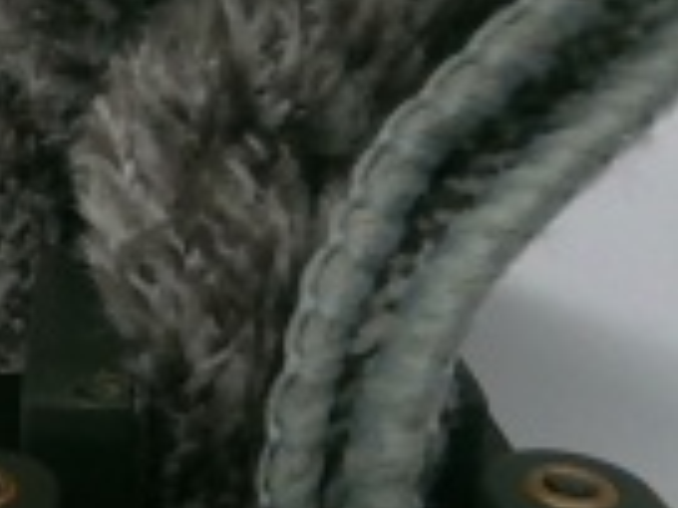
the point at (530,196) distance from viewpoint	7.8 centimetres
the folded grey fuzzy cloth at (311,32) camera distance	8.5 centimetres
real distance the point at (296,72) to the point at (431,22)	1.1 centimetres
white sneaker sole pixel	Can't see any white sneaker sole
